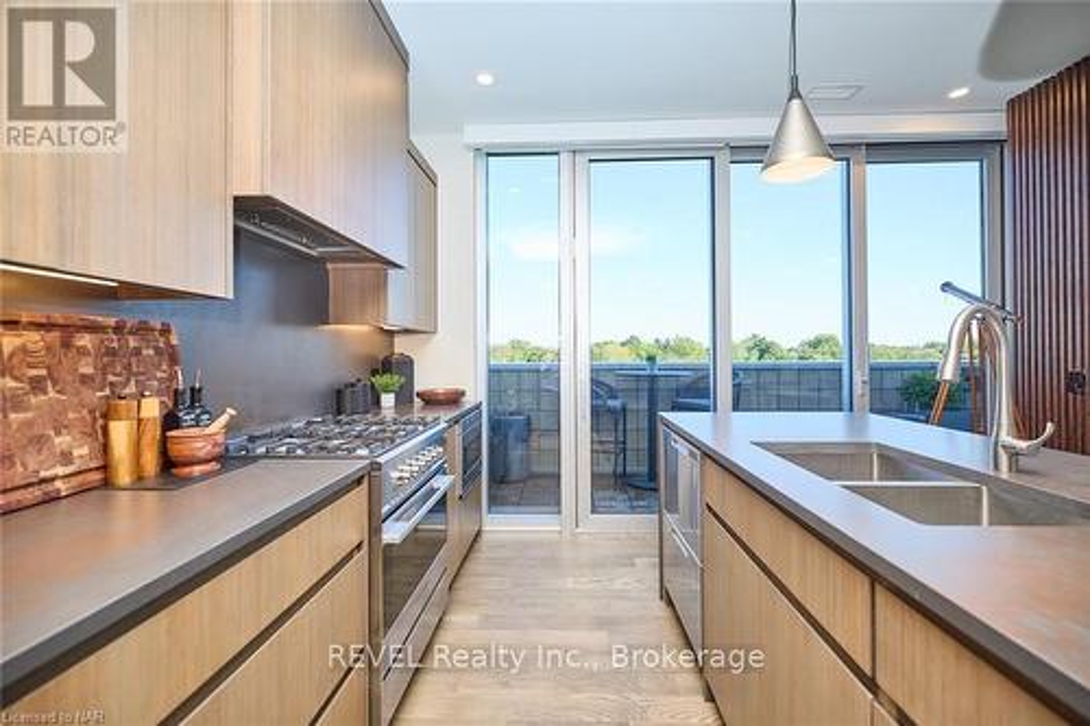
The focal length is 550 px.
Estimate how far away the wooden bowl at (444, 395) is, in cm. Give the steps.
Endpoints: (416, 395), (466, 394)
Actual size ~ 34.6 cm
Size in the image = sqrt((466 - 416)**2 + (395 - 394)**2) = 50 px
Depth = focal length * actual size / size in the image = 550 * 34.6 / 50 = 380.6 cm
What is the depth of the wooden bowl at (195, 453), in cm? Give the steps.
Endpoints: (165, 452), (224, 452)
Actual size ~ 15.9 cm
Size in the image = 224 - 165 = 59 px
Depth = focal length * actual size / size in the image = 550 * 15.9 / 59 = 148.2 cm
